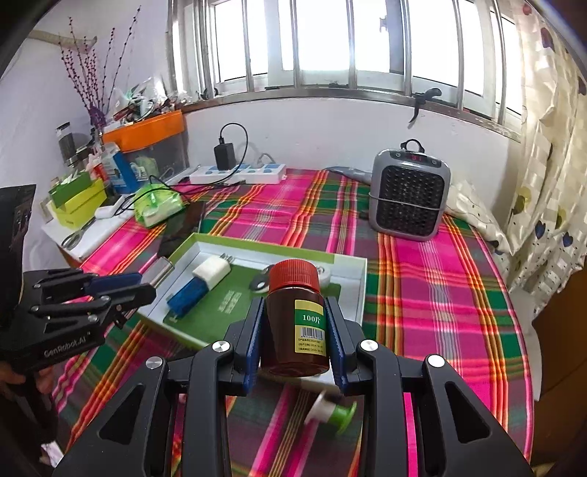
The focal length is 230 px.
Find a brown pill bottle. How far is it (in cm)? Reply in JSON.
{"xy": [294, 346], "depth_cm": 8.3}
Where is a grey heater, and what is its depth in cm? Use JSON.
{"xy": [410, 182], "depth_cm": 26.7}
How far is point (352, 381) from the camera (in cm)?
6.4
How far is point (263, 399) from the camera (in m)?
0.164
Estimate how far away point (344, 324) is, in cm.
9.1
